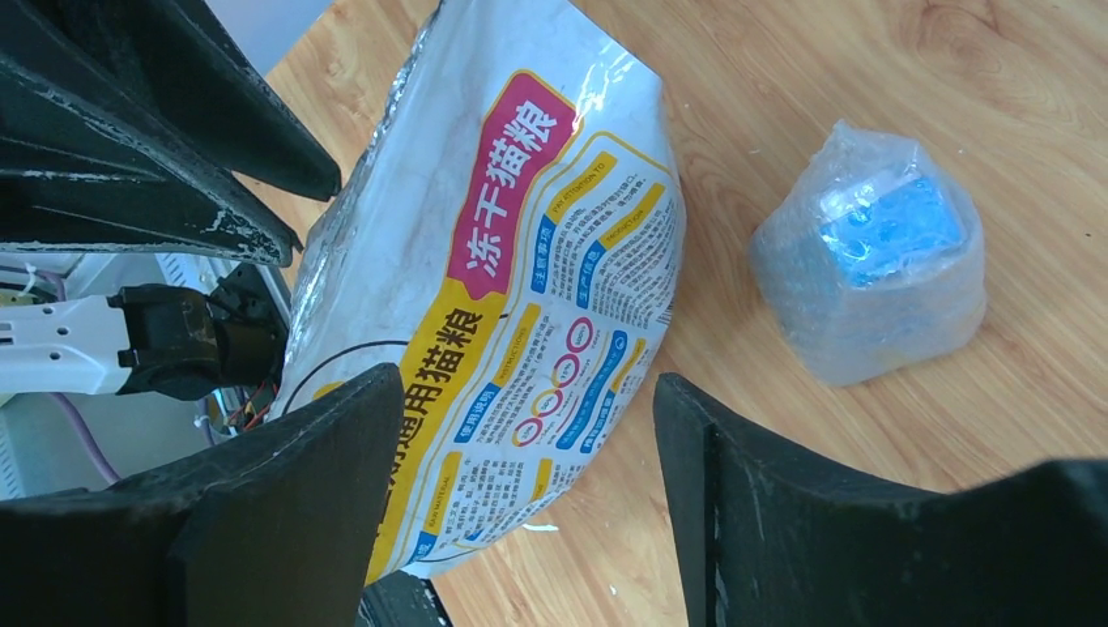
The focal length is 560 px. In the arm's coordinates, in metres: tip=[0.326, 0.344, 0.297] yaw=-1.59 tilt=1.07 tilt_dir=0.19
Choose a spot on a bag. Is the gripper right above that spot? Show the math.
Bag: pixel (490, 267)
Spot straight below the gripper: (679, 391)
Offset right in the picture ≈ -0.037 m
Offset up in the picture ≈ 0.045 m
Picture right, in the arm's axes = (cos(yaw), sin(yaw)) = (cos(-1.59), sin(-1.59)) = (-0.019, -1.000)
Picture up, in the arm's axes = (-sin(yaw), cos(yaw)) = (1.000, -0.019)
Move = offset right · picture right + offset up · picture up = -0.037 · (-0.019, -1.000) + 0.045 · (1.000, -0.019) = (0.046, 0.036) m
Target = tip + move = (0.326, 0.344) + (0.046, 0.036) = (0.372, 0.380) m
Distance to move = √(0.046² + 0.036²) = 0.058 m
Lined up (within 0.02 m)? 0.058 ≥ 0.02, so no
